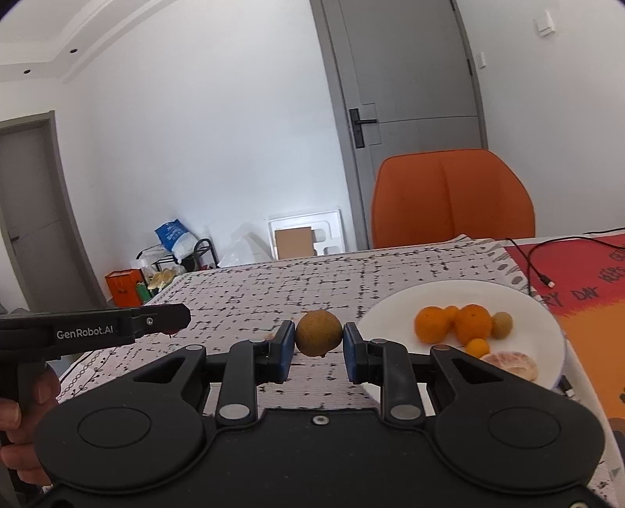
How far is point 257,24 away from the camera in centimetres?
135.6

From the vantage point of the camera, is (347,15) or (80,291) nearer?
(347,15)

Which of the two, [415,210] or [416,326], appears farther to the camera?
[415,210]

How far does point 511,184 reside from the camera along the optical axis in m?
0.661

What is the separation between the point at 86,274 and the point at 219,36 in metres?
2.302

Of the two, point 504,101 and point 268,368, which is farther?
point 504,101

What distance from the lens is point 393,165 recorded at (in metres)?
0.743

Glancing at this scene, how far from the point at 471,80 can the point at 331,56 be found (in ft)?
2.741

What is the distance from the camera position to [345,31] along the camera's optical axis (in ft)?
4.334

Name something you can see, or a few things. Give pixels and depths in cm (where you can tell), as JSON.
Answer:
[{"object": "black cable", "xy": [543, 278]}, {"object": "small green fruit", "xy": [501, 324], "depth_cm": 24.5}, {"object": "round brownish-green fruit", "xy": [318, 333], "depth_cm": 12.4}, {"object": "red printed mat", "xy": [594, 304]}, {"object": "peeled citrus", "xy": [512, 365]}, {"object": "white plate", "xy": [547, 352], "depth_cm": 18.9}]

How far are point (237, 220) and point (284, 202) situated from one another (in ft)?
1.184

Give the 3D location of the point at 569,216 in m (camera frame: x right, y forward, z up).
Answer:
(0.903, 0.765, 0.152)

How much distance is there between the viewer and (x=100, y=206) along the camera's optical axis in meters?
2.030

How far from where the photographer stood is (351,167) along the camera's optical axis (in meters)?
1.645

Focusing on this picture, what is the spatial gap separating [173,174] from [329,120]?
1.151 m

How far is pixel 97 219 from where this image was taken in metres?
2.091

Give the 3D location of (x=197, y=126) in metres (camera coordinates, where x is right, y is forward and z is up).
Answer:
(-0.828, 1.681, 0.876)

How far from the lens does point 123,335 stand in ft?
0.413
